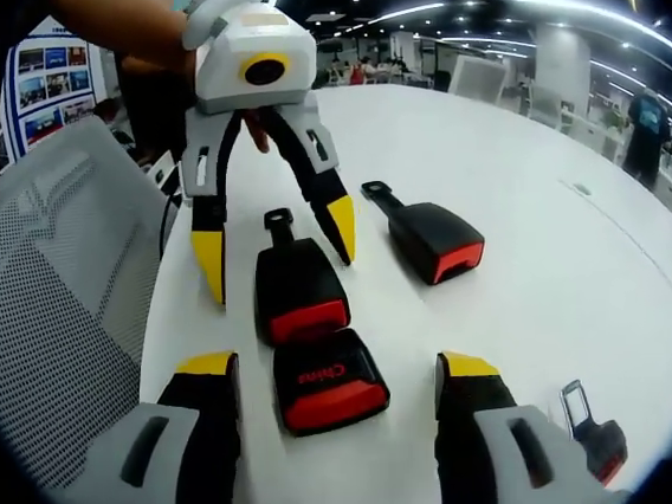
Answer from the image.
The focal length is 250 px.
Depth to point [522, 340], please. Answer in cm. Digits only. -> 12.1
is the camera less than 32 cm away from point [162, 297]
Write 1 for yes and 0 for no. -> 1
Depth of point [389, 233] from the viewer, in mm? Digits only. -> 212
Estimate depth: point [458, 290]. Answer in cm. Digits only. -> 16.0
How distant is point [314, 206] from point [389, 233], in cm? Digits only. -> 7.2
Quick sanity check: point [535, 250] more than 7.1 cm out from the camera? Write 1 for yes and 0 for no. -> 1
